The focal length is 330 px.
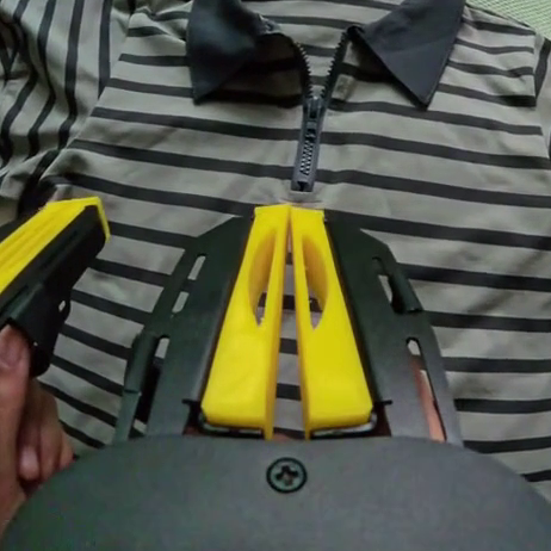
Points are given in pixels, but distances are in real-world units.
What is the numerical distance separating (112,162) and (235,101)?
0.144m

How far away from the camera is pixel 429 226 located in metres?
0.277

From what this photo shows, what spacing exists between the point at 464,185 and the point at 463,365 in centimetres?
16.7

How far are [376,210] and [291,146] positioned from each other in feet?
0.335

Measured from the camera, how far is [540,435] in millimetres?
245

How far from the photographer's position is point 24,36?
27.0cm

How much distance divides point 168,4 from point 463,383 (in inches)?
21.15

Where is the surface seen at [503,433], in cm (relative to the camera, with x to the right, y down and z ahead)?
(21.0, 16.0, 25.5)

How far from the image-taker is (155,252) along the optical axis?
1.021ft

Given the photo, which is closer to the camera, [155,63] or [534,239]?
[534,239]

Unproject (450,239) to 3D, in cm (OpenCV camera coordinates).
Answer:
(15.7, -2.9, 27.2)

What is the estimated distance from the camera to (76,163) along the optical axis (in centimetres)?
30.2

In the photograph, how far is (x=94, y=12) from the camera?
0.308 meters

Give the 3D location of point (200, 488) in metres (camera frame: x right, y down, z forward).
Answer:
(-0.013, 0.036, 0.050)

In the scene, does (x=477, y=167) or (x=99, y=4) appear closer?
(x=477, y=167)

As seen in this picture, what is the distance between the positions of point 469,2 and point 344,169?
304mm

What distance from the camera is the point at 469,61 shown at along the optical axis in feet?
0.917

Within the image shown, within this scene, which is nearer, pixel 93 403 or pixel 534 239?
pixel 534 239

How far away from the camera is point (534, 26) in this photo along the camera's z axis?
271mm

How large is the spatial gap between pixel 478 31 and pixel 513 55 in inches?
2.20

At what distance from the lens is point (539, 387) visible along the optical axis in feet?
0.822
